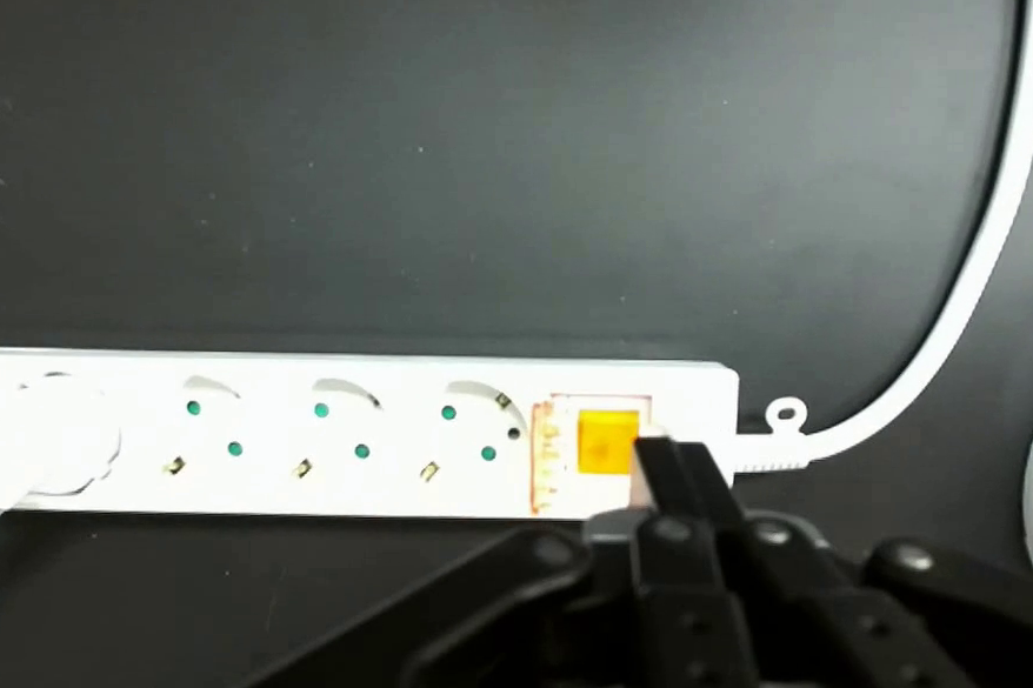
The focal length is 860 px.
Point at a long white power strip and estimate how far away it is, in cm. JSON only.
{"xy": [350, 435], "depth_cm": 28.3}
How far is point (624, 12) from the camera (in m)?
0.292
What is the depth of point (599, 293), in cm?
30.3
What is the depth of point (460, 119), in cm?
29.6
